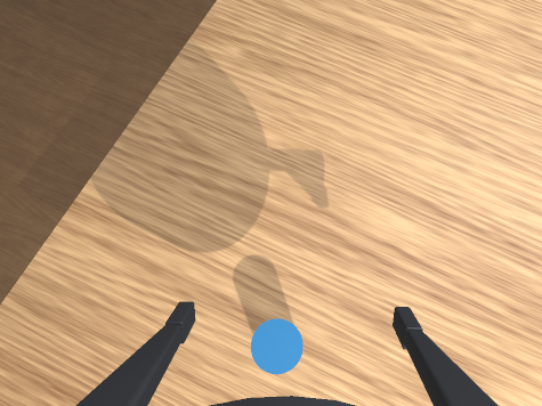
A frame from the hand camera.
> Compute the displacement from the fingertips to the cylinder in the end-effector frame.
9 mm left, 35 mm down and 25 mm forward, gripper frame.
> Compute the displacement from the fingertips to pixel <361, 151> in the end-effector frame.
53 mm right, 58 mm up and 151 mm forward, gripper frame.
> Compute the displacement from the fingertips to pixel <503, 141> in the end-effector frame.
172 mm right, 64 mm up and 162 mm forward, gripper frame.
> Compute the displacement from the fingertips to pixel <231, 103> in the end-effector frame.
55 mm left, 96 mm up and 171 mm forward, gripper frame.
